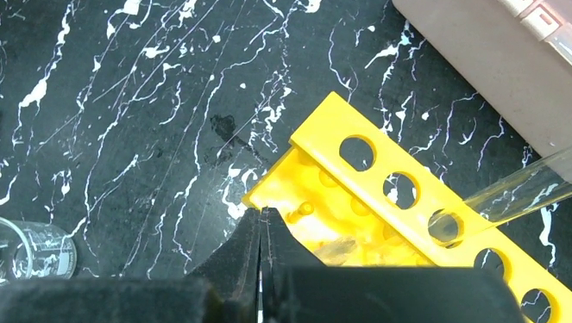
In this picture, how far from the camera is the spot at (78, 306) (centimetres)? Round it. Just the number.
3
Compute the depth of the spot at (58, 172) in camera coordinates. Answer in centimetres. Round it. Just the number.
28
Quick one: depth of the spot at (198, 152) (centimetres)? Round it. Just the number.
30
